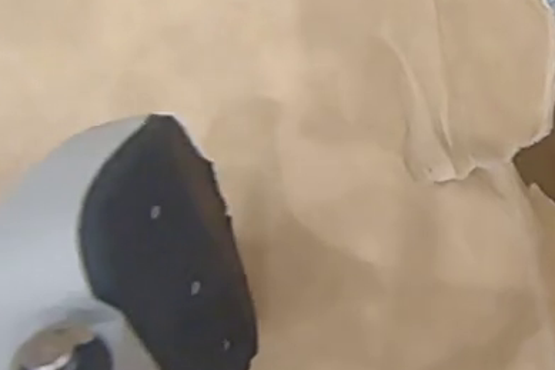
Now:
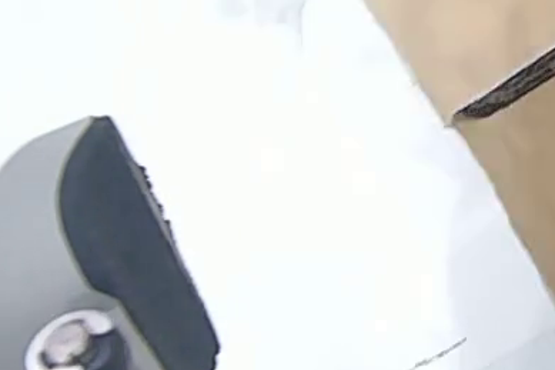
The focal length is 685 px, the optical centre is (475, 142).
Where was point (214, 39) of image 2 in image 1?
out of view
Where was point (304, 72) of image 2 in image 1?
hidden
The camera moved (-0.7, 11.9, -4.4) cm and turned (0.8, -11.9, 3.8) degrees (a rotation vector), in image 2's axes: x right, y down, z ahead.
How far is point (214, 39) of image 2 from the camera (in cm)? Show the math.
In image 1: out of view, so can't triangulate
Estimated depth ~ 35.3 cm
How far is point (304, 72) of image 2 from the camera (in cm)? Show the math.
In image 1: hidden, so can't triangulate
Estimated depth ~ 35.2 cm
